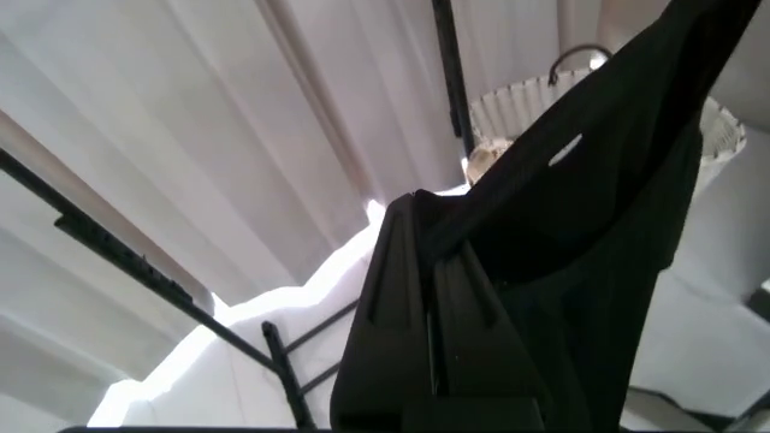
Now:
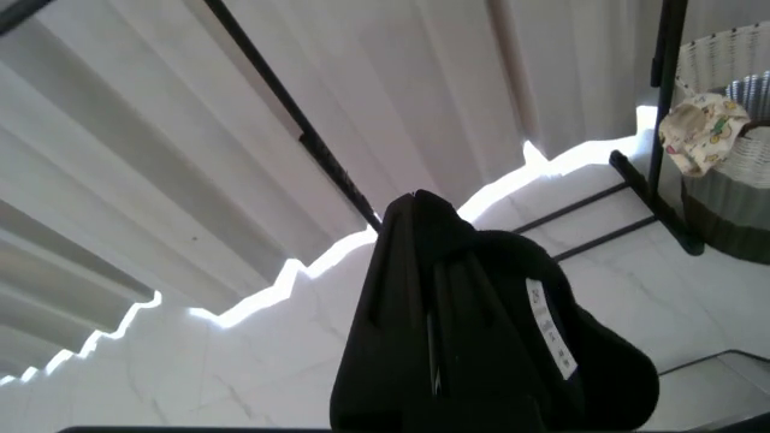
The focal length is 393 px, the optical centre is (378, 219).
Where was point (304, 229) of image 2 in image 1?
[127, 329]
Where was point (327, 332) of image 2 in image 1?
out of view
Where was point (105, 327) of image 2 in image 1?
out of view
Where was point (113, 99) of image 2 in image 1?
out of view
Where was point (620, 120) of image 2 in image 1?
[448, 170]
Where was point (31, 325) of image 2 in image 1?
out of view
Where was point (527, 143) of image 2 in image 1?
[371, 203]
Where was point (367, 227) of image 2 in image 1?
[211, 314]
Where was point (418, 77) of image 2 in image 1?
[235, 143]
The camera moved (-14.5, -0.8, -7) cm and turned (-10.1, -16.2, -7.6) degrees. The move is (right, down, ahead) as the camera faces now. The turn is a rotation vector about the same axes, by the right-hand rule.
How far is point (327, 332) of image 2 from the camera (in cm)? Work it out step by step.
Match in image 1: out of view, so can't triangulate
Depth by eye ≈ 138.6 cm
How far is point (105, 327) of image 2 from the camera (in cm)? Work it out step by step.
Match in image 1: out of view, so can't triangulate
Depth by eye ≈ 186.0 cm
